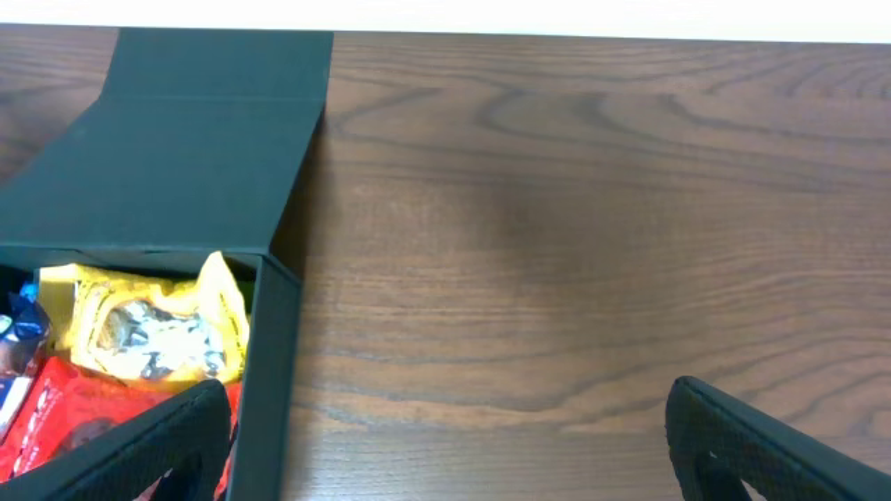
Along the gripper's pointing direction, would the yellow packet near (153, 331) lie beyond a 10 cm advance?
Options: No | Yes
Yes
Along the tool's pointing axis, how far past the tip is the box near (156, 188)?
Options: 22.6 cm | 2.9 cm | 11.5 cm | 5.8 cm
22.6 cm
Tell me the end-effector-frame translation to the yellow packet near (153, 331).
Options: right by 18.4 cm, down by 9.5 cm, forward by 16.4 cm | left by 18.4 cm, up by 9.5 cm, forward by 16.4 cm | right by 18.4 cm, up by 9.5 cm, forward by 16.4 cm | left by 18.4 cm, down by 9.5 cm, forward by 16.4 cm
left by 18.4 cm, down by 9.5 cm, forward by 16.4 cm
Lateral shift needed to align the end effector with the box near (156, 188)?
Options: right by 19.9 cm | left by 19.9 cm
left by 19.9 cm
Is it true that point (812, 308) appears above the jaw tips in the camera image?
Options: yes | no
yes
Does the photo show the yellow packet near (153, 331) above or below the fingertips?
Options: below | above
above
